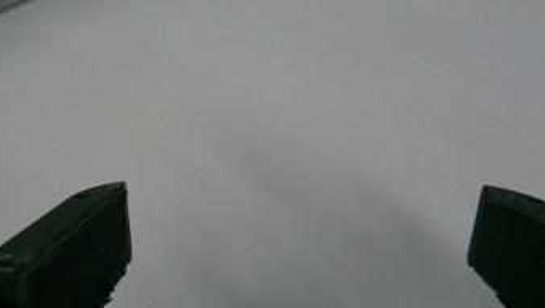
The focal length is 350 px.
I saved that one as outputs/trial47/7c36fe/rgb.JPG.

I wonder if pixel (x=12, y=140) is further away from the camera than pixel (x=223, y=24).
no
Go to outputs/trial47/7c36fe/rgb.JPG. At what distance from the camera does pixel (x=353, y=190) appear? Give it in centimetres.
16.6 centimetres
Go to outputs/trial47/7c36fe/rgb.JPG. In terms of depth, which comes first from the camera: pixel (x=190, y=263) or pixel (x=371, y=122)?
pixel (x=190, y=263)
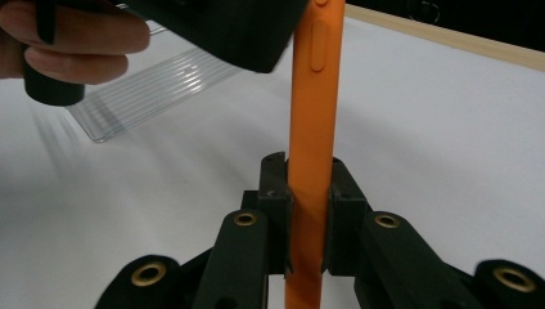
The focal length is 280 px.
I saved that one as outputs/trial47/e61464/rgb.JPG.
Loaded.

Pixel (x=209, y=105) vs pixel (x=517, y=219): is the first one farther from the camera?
yes
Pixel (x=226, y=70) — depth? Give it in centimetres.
32.8 centimetres
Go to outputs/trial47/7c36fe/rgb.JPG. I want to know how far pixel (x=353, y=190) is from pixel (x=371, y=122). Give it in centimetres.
4.6 centimetres
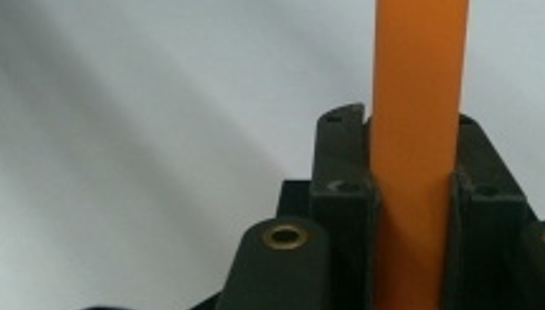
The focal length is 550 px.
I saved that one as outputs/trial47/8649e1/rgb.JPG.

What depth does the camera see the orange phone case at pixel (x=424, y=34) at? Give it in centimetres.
6.9 centimetres
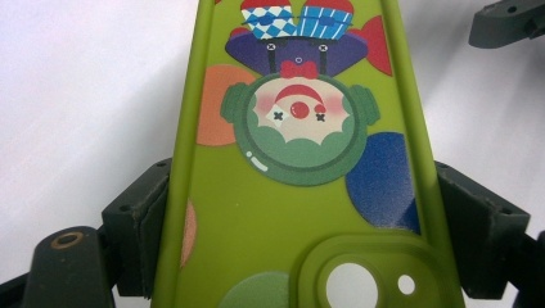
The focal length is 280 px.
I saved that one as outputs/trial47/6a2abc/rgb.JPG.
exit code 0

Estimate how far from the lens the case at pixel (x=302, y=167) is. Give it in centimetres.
7.2 centimetres
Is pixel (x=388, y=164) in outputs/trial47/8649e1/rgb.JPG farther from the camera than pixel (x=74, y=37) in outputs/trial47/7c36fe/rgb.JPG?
no
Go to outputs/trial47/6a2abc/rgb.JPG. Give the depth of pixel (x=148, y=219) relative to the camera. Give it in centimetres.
6.4 centimetres
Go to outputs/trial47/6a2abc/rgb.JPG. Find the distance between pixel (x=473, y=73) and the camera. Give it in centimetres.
21.1 centimetres
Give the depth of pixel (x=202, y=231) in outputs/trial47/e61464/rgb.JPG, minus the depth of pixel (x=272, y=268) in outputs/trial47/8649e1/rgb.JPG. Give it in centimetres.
12.1 centimetres
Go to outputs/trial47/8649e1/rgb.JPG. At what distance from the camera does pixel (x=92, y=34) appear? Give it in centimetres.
21.4 centimetres
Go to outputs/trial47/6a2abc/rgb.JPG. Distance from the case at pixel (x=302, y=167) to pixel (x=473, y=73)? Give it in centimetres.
21.1 centimetres
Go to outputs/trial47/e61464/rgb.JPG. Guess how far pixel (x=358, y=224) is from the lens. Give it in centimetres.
7.4 centimetres
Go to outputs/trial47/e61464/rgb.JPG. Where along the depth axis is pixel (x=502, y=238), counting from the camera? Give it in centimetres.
16.3 centimetres
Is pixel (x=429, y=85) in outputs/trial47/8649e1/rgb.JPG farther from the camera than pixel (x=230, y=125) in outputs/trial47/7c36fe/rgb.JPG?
no
